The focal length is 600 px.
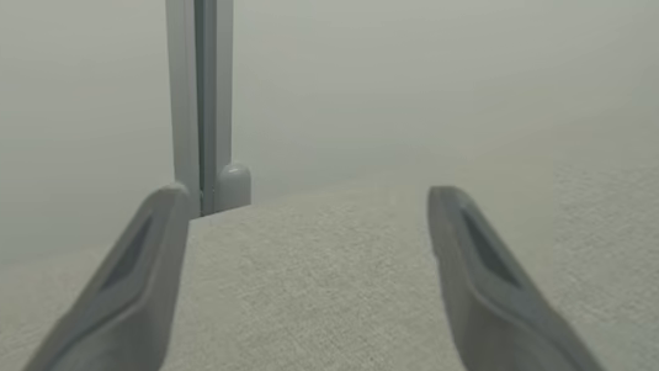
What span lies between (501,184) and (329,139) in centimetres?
36.4

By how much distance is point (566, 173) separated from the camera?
16.41 inches

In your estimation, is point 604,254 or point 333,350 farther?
point 604,254

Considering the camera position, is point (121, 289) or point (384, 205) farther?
point (384, 205)

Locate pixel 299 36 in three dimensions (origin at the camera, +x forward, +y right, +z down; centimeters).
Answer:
(65.1, -3.3, -16.2)

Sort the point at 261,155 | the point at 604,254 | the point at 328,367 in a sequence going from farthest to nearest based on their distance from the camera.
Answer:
the point at 261,155
the point at 604,254
the point at 328,367

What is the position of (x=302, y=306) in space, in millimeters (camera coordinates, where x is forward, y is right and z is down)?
(265, -12, 52)

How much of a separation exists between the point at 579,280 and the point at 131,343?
26.0 centimetres

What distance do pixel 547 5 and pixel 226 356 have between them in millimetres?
782

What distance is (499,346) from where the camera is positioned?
81 millimetres

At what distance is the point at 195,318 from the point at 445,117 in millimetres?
640

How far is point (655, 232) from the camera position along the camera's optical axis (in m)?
0.34

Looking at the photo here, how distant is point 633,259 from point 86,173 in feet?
1.53

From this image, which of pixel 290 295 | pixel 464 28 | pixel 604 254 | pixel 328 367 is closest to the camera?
pixel 328 367

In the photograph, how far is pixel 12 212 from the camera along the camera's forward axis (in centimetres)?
54.2

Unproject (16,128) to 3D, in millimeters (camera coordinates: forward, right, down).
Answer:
(513, -271, -49)

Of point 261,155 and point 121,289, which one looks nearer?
point 121,289

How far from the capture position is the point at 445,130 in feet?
2.78

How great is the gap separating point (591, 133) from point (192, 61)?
371 mm

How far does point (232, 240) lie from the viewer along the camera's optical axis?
0.32 m

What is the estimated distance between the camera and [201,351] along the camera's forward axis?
23.6 cm

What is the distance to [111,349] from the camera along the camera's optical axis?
72mm

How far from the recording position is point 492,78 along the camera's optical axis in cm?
85.6
